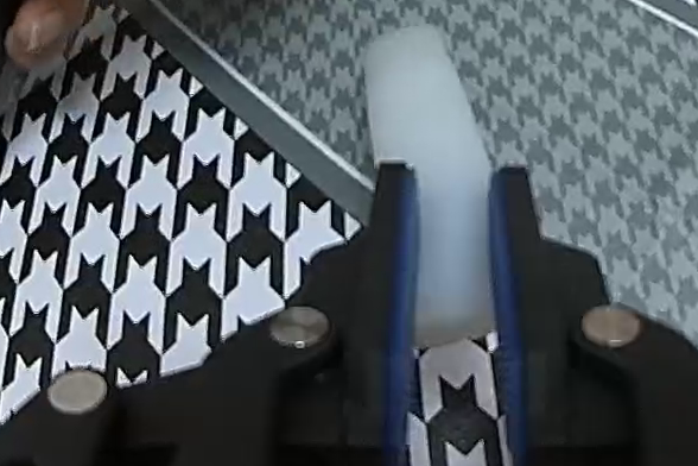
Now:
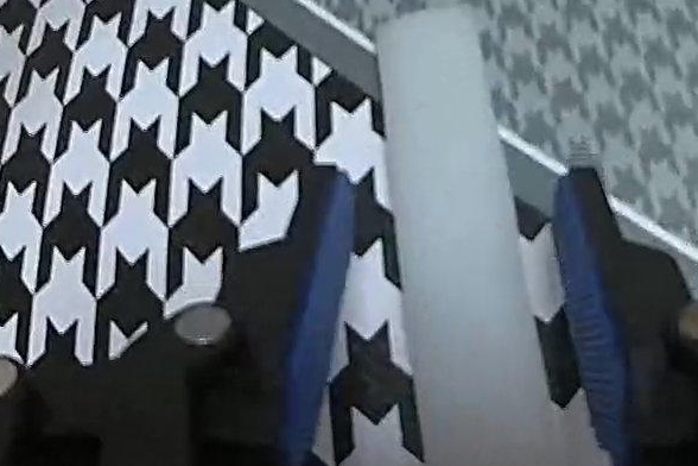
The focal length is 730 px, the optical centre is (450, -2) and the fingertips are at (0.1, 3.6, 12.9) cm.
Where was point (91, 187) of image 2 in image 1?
[104, 259]
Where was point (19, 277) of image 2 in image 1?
[43, 328]
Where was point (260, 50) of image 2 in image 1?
[244, 154]
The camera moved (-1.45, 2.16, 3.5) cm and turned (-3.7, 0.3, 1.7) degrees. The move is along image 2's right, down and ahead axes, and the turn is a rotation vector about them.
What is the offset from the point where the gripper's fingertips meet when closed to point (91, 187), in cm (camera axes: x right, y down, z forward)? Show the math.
In image 1: (104, 259)
Lens distortion: too large to triangulate
Depth by eye ≈ 15.0 cm
Right of the camera ≈ -8.3 cm
Down from the camera ≈ 4.4 cm
Offset = (right, down, depth) - fingertips = (-8.3, 4.4, 15.0) - (0.1, 3.6, 12.9) = (-8.4, 0.8, 2.1) cm
Would the fingertips close on that exact spot? no
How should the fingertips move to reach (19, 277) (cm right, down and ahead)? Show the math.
In image 1: (43, 328)
Lens distortion: too large to triangulate
Depth by eye ≈ 13.5 cm
Right of the camera ≈ -9.7 cm
Down from the camera ≈ 6.3 cm
Offset = (right, down, depth) - fingertips = (-9.7, 6.3, 13.5) - (0.1, 3.6, 12.9) = (-9.8, 2.7, 0.6) cm
Would the fingertips close on that exact spot? no
